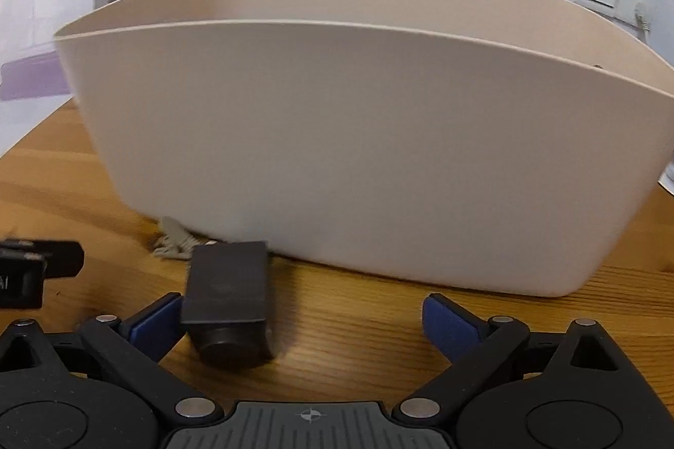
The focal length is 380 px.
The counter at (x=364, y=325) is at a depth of 156 mm.
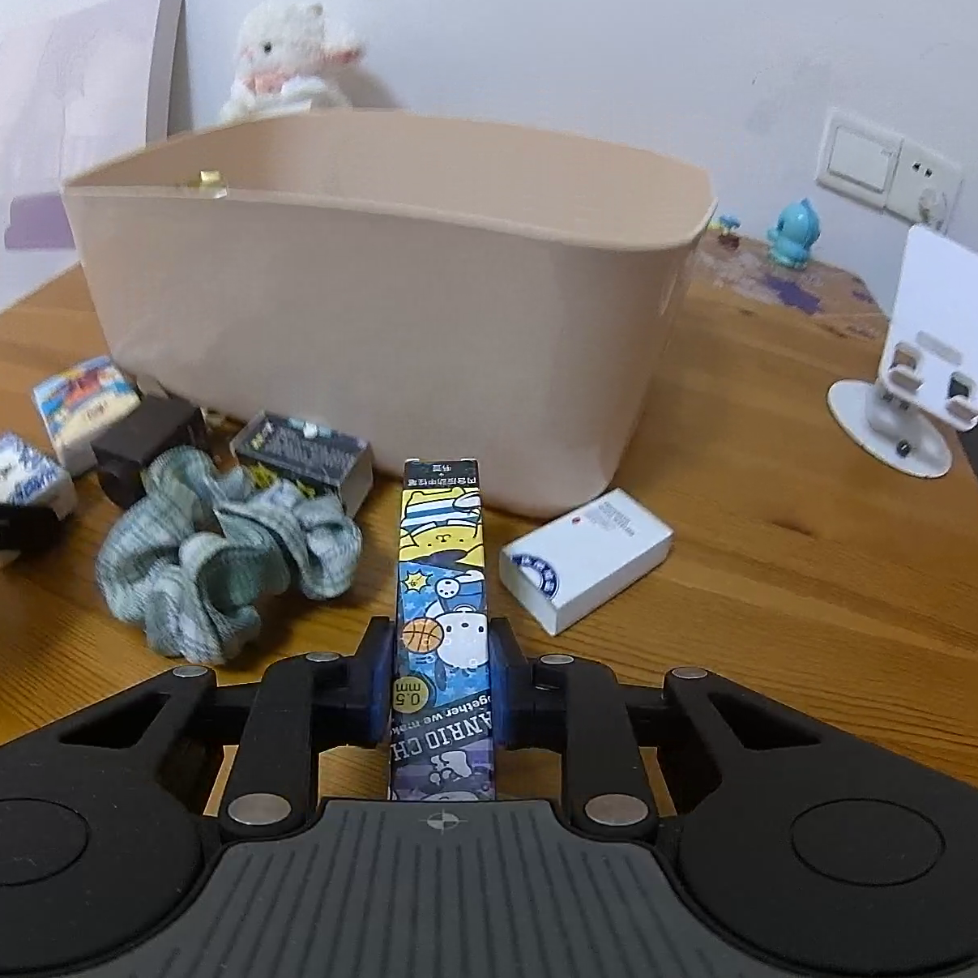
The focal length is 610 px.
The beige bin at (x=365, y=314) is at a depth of 191 mm.
